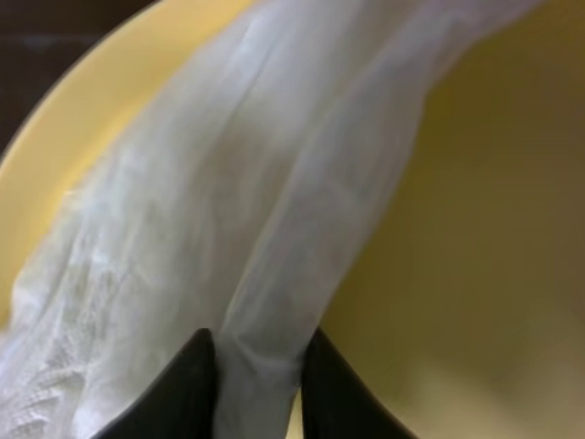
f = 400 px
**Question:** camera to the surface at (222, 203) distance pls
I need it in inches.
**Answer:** Estimated at 4.1 in.

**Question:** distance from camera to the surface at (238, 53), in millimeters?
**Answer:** Roughly 99 mm.

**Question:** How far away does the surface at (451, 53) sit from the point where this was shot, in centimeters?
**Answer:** It's roughly 10.6 cm from the lens.

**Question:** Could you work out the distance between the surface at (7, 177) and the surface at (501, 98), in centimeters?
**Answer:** Just about 12.8 cm.

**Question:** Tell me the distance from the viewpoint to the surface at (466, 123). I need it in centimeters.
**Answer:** Roughly 10.9 cm.

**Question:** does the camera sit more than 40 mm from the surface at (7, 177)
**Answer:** yes

